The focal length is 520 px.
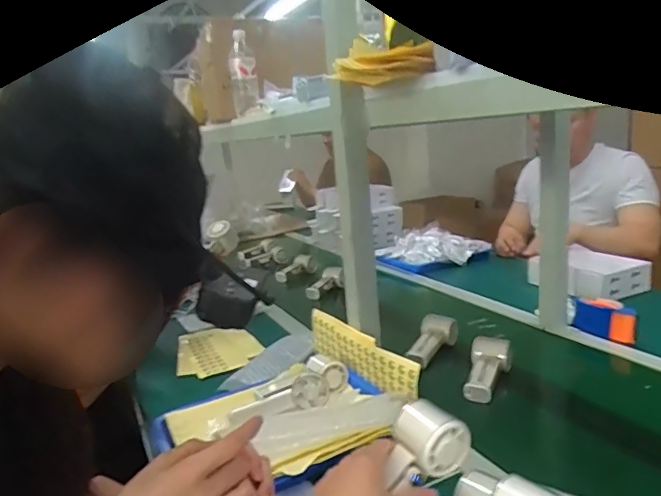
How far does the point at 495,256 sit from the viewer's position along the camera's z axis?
1.643m

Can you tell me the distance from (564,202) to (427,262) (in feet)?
1.987

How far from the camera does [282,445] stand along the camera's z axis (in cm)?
65.9

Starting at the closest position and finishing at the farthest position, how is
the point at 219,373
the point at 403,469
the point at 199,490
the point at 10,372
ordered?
1. the point at 199,490
2. the point at 10,372
3. the point at 403,469
4. the point at 219,373

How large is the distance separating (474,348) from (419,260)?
68.9cm

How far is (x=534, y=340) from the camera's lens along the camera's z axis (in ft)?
3.647

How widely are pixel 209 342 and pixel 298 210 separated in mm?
1615

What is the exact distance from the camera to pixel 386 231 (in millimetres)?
1911

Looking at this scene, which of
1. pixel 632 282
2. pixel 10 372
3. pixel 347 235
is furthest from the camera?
pixel 632 282

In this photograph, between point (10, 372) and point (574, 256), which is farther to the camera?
point (574, 256)

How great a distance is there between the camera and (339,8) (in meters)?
0.728

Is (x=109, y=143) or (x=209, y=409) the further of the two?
(x=209, y=409)

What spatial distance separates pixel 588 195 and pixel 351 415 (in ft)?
4.054

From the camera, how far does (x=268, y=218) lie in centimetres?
243.9

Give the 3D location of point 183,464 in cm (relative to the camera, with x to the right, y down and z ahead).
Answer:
(-12.2, 18.0, 42.8)

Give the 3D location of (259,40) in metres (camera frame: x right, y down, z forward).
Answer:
(-0.187, -0.550, 1.365)

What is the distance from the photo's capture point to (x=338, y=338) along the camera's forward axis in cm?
90.8

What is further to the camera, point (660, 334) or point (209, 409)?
point (660, 334)

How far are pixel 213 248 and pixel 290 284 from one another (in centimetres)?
48.6

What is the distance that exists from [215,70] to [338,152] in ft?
2.524

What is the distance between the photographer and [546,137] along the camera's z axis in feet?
3.193

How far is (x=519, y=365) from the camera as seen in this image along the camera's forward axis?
1.131 meters

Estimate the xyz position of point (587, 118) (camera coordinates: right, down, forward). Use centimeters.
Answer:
(78.1, -39.5, 156.6)
